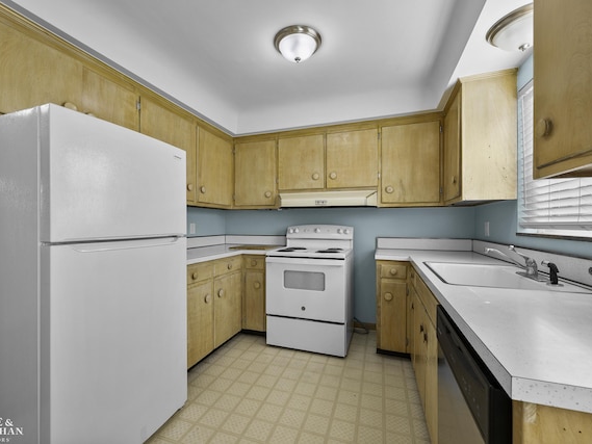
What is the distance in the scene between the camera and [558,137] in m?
0.77

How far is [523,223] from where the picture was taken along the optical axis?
69.4 inches

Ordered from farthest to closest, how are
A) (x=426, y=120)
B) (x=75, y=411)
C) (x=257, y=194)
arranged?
(x=257, y=194) → (x=426, y=120) → (x=75, y=411)

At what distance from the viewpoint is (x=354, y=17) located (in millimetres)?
1623

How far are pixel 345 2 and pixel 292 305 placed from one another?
7.20ft

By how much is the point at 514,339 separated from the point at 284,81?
233cm

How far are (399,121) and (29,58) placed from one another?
8.40 ft

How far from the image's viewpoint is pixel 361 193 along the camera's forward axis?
8.56ft

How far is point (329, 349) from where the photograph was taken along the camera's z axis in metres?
2.36

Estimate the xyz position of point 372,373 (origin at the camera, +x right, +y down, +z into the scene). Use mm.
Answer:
(582, 1154, 2117)

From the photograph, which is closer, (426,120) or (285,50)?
(285,50)

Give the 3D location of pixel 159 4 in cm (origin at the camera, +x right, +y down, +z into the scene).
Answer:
(-75, -119, 150)

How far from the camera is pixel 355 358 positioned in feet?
7.71

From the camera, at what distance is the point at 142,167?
52.6 inches

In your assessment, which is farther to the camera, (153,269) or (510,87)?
(510,87)

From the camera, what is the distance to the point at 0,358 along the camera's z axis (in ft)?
3.46

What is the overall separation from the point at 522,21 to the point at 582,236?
1008 millimetres

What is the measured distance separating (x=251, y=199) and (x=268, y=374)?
1.72 meters

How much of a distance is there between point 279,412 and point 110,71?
7.67 feet

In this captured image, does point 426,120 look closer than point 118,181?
No

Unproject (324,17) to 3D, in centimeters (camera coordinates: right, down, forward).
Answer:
(16, -120, 162)

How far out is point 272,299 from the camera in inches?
100

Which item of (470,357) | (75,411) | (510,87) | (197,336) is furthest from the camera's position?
(197,336)
